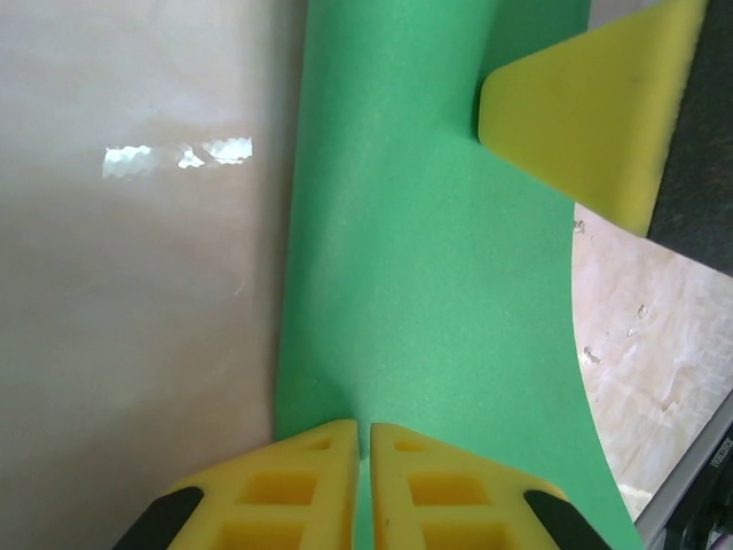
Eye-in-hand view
> From the camera, how far is pixel (574,358)?
approx. 15.2cm
> At what distance from the camera does pixel (446,336) appear?
approx. 10.7cm
> Between pixel (534,127) and pixel (662,468), which is nearer the lens?
pixel (534,127)
> Would pixel (121,431) be more than 3cm from the camera in this shot?
yes
> Report the depth value at pixel (304,196).
approx. 7.4cm
